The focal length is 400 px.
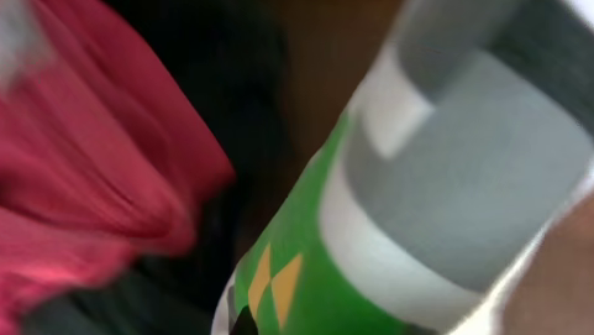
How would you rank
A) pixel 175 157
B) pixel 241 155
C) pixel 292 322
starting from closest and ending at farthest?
pixel 292 322 < pixel 175 157 < pixel 241 155

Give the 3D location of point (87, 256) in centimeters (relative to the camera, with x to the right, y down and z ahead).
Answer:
(-8.2, 3.5, 15.3)

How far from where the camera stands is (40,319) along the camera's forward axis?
0.576 ft

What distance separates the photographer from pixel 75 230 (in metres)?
0.148

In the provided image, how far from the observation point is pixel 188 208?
0.163m

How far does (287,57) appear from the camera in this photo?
0.280 metres

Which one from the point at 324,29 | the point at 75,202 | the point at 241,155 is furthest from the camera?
the point at 324,29

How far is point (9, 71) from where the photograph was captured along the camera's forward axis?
0.458 feet

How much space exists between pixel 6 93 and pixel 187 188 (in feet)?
0.234

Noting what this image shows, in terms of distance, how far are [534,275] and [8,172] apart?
0.269m

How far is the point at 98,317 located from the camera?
0.573 ft

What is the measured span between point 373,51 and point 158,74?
156mm

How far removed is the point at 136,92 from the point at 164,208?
1.86 inches

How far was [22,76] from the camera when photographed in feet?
0.458

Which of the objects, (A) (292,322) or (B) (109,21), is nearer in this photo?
(A) (292,322)

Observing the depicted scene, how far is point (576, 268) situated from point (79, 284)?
0.263 metres

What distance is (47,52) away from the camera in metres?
0.142

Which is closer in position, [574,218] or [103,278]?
[103,278]

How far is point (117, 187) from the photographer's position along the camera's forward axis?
0.148 m

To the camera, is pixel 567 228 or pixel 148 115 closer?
pixel 148 115

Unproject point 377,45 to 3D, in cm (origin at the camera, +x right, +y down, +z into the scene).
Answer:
(5.4, -8.2, 27.3)

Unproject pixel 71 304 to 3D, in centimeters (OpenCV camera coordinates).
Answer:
(-10.0, 6.0, 17.1)

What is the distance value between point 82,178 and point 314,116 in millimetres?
160
